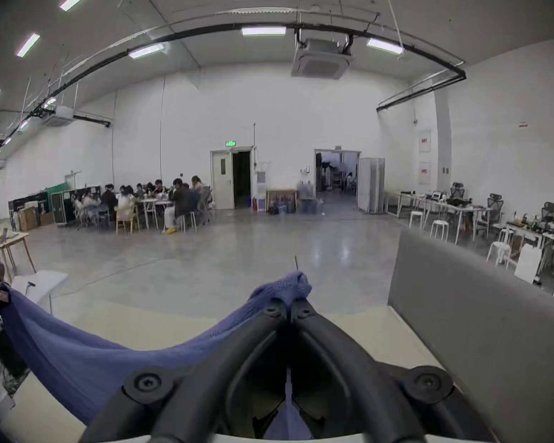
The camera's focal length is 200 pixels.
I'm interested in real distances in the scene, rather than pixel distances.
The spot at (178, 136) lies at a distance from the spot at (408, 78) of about 30.2 ft.
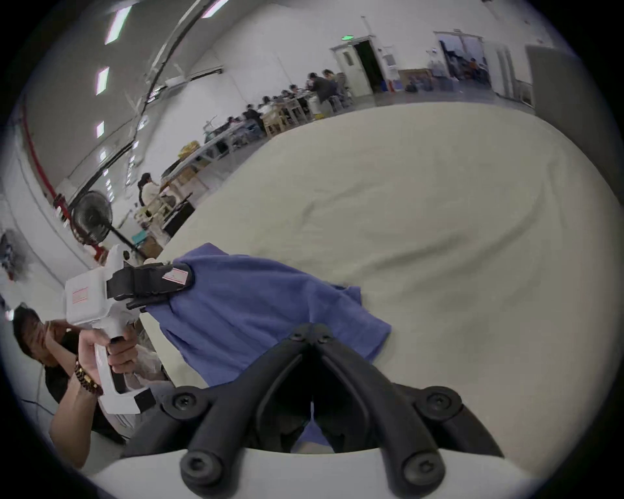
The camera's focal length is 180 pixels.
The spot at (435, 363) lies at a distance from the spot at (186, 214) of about 6.4 ft.
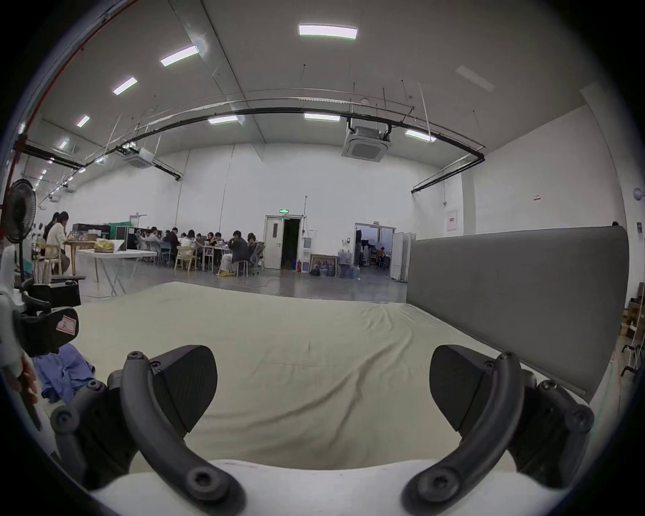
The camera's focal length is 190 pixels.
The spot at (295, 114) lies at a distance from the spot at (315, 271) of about 18.4 ft.
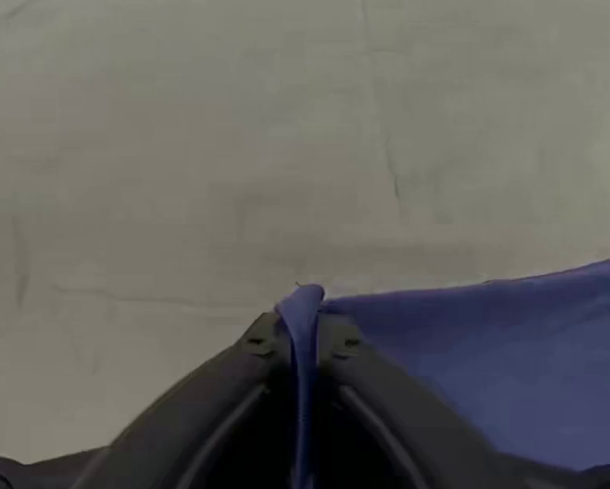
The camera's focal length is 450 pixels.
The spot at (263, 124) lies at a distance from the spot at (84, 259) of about 0.6 ft.
